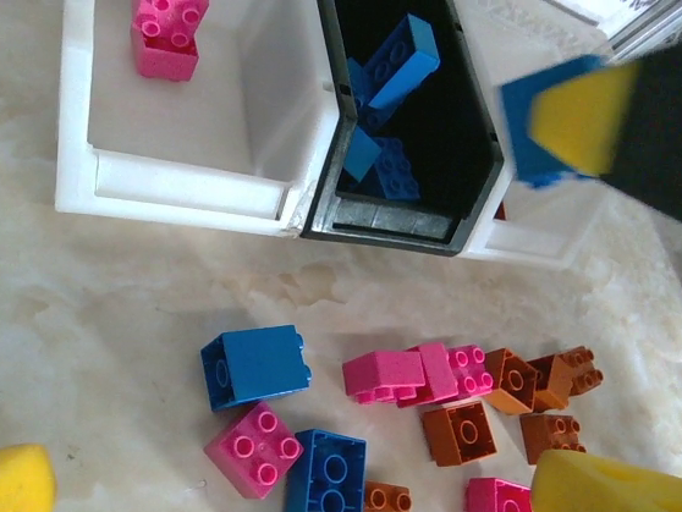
**Suppose wrapping paper unrolled sideways across the frame reached the blue cube at (407, 58) first and the pink brick at (257, 449) second. Which edge, right or left, did it start at?
A. left
B. right**
B

**If you scanned the image starting at its left edge, which would you reach last, the pink brick at (257, 449) or the blue cube at (407, 58)?
A. the blue cube
B. the pink brick**
A

**A horizontal line sweeps up the photo from the bottom edge. Which of the blue cube at (407, 58) or the pink brick at (257, 449) does it touch first?
A. the blue cube
B. the pink brick**
B

**Going from the top of the image toward the bottom, which do you get to later: the pink brick at (257, 449) or the blue cube at (407, 58)?
A. the pink brick
B. the blue cube**
A

